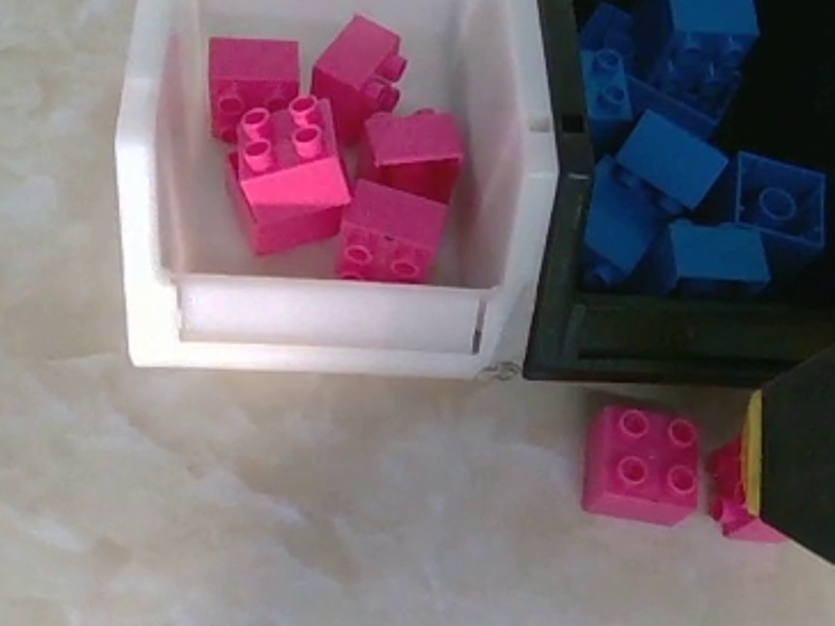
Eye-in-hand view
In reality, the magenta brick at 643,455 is 3.5 cm wide.
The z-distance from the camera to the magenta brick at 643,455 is 28.8 cm.
